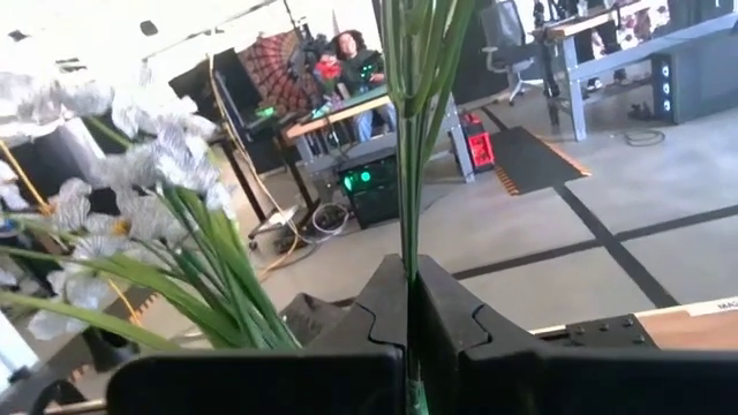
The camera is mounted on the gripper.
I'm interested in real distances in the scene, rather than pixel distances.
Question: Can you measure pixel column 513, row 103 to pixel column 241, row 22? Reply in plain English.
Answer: roughly 323 cm

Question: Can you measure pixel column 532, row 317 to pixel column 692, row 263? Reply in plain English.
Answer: roughly 67 cm

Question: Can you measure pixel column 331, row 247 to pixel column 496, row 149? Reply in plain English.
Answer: roughly 177 cm

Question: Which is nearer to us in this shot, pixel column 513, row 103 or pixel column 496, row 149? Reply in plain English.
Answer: Going with pixel column 496, row 149.

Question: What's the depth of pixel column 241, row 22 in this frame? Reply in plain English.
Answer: Around 347 cm.

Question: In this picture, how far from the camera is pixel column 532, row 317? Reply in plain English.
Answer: 151 cm, roughly.

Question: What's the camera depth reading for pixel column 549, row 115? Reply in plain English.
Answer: The depth is 365 cm.

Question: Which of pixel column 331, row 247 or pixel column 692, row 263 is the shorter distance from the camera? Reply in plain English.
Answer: Pixel column 692, row 263 is nearer the lens.

